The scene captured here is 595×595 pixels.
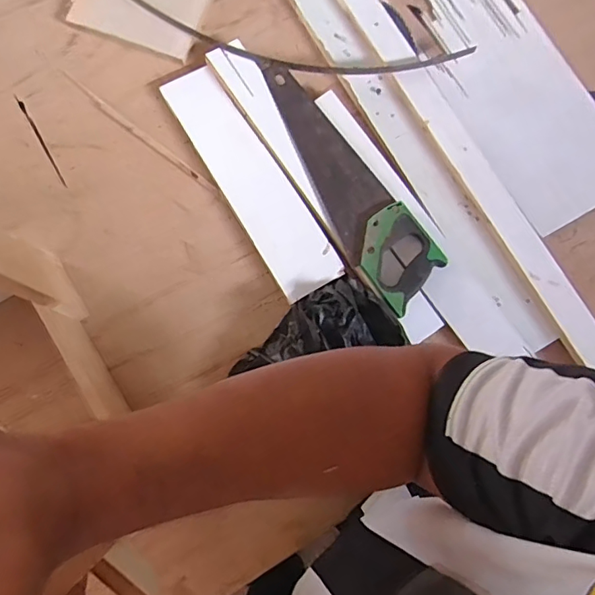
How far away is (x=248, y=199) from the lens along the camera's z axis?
30.68 inches

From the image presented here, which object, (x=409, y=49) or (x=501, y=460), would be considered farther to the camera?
(x=409, y=49)

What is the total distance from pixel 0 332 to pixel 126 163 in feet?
1.039

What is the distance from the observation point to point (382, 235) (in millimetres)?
755

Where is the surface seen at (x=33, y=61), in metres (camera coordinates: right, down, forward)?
(-0.436, -0.391, 0.836)

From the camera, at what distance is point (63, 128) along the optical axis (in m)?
0.823

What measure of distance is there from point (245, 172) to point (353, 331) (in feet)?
0.979

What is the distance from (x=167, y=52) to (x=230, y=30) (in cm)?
12.0

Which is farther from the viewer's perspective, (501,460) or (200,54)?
(200,54)

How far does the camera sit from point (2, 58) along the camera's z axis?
0.834 meters

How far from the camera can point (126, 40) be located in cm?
83.2

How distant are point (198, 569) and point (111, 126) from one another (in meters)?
0.688

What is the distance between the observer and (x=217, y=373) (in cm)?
76.4

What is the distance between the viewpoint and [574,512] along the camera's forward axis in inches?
9.16

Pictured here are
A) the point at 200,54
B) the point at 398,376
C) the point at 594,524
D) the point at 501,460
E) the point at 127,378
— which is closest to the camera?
the point at 594,524

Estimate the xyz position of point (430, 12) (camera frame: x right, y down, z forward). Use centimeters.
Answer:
(23.4, -50.1, 88.9)

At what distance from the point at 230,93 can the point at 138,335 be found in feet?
1.346

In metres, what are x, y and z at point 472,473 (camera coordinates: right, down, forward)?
(0.098, 0.099, 0.284)

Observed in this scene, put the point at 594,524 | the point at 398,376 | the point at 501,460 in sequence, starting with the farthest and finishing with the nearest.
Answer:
the point at 398,376, the point at 501,460, the point at 594,524

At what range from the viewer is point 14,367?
2.421 ft

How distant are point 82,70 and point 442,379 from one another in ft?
2.624

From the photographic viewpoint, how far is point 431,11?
89.0 centimetres
